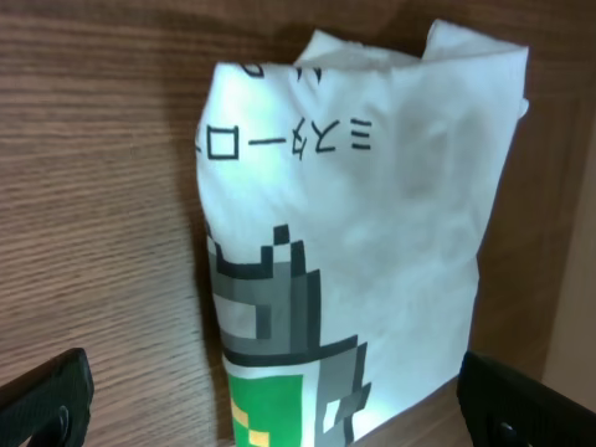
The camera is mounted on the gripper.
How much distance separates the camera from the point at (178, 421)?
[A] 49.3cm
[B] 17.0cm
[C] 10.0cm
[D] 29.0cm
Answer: [B]
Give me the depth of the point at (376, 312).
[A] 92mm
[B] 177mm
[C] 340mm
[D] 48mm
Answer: [B]
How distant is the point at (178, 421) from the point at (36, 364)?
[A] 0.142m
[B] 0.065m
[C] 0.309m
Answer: [B]
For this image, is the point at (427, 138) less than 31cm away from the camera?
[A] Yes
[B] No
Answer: [A]
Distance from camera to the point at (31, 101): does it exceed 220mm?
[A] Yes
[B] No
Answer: [B]
